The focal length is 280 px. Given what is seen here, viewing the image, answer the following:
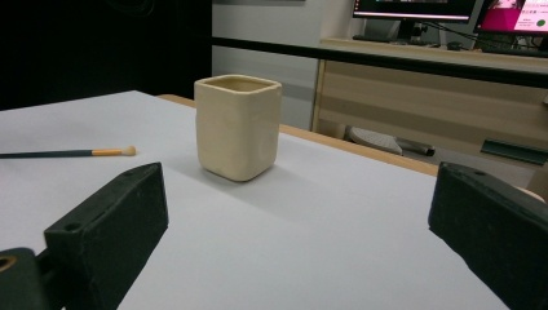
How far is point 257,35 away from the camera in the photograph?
62.40 inches

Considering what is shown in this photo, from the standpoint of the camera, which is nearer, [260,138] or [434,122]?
[260,138]

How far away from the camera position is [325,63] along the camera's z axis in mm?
1485

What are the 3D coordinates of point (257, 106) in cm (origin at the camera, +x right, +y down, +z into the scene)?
(-1.6, -5.0, 29.2)

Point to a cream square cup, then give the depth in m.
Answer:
[237, 127], 0.291 m

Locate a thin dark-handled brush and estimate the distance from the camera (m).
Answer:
[67,153], 0.358 m

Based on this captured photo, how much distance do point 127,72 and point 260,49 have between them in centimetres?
74.6

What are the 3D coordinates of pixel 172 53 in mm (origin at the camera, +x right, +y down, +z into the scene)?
(-574, -577, 1595)

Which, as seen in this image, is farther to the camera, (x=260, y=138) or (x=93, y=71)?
(x=93, y=71)

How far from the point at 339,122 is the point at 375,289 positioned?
1414 mm

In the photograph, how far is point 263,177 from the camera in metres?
0.345

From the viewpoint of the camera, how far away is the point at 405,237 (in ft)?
0.852

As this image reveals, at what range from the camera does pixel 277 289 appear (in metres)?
0.198

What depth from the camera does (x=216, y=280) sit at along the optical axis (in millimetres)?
202

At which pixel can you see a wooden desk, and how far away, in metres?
[440, 97], 1.244 metres

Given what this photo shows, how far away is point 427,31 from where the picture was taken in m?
1.780

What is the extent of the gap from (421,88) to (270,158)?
3.896ft

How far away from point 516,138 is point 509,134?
0.086ft

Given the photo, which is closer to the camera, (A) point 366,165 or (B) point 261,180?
(B) point 261,180

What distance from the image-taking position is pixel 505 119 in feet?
3.717
